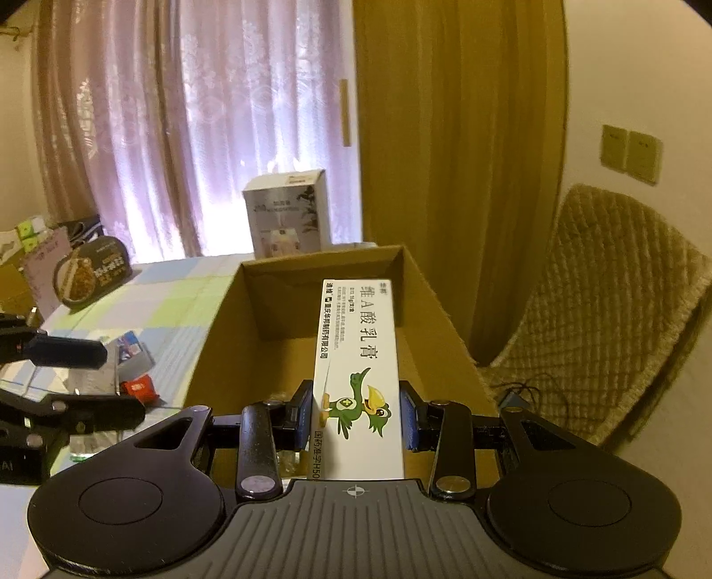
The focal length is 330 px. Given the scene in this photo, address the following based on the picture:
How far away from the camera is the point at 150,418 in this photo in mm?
355

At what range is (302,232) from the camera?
0.580 metres

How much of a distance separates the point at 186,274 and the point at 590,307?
861 millimetres

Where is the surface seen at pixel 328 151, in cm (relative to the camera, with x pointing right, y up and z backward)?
(-11.6, 69.4, -137.0)

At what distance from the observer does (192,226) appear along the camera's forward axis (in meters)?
1.467

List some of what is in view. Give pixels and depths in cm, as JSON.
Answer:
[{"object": "white ointment carton", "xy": [358, 370], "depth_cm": 14.0}, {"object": "open cardboard box", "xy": [214, 356], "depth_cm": 29.0}]

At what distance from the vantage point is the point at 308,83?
119.7 centimetres

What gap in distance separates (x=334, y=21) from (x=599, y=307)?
1.448m

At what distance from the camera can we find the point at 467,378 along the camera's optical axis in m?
0.238

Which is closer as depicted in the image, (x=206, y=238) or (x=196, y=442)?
(x=196, y=442)

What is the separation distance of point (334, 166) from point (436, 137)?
0.866 metres

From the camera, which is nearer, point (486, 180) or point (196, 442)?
point (196, 442)

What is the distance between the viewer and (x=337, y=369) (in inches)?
5.52

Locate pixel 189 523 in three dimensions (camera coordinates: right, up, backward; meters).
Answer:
(-0.027, -0.035, -0.042)

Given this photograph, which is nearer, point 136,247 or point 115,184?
point 115,184

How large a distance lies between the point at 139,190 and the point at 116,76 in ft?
2.126

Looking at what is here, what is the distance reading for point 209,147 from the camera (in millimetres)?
1338

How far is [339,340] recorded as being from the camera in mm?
151
